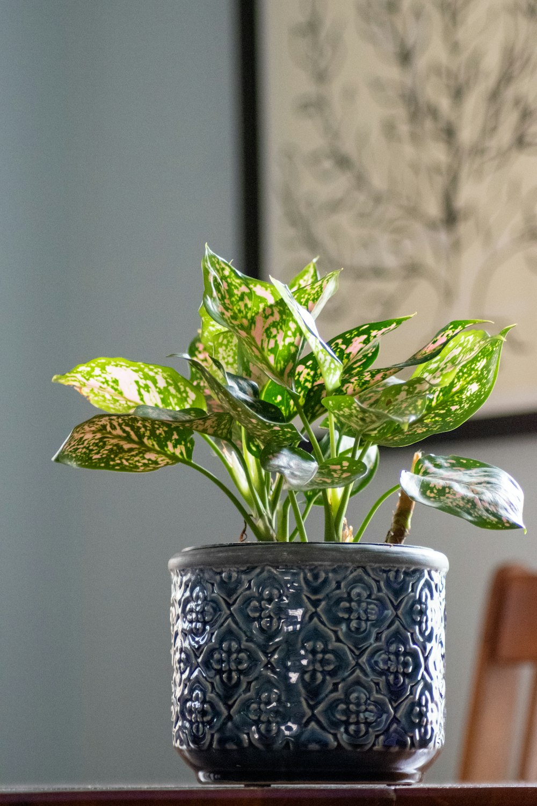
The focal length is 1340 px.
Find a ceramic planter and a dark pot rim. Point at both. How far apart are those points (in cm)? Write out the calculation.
Ceramic planter: pixel (309, 662), depth ≈ 72.2 cm
Dark pot rim: pixel (307, 557), depth ≈ 73.3 cm
Difference across the image ≈ 5.5 cm
Depth difference = 73.3 - 72.2 = 1.1 cm
Straight-line distance = sqrt(difference across the image^2 + depth difference^2) = sqrt(5.5^2 + 1.1^2) = 5.6 cm
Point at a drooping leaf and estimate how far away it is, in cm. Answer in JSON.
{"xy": [130, 384], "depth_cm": 81.7}
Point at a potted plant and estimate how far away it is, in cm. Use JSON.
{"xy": [287, 595], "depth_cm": 73.1}
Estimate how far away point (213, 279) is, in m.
0.76
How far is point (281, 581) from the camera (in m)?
0.73
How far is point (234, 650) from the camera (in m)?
0.73
